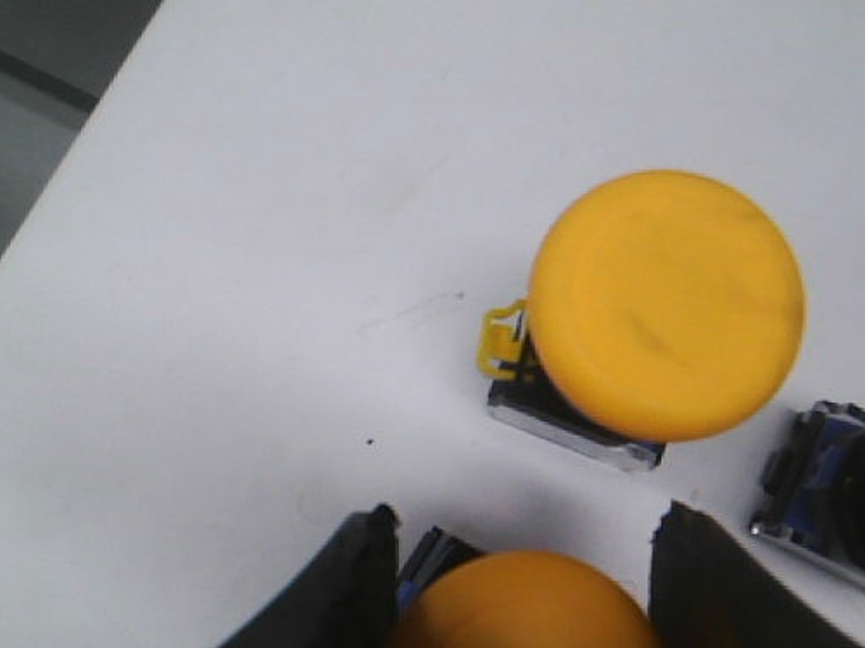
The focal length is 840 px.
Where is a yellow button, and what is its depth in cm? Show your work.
Position in the image: (669, 301)
Endpoints: (529, 305), (803, 305)
Size in pixels = 803 − 529 = 274 px
Actual size ≈ 3.7 cm
Distance from the camera = focal length × actual size / size in pixels = 840 × 3.7 / 274 = 11.3 cm
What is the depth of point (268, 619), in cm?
9.0
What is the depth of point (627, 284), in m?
0.11
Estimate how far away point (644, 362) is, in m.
0.11
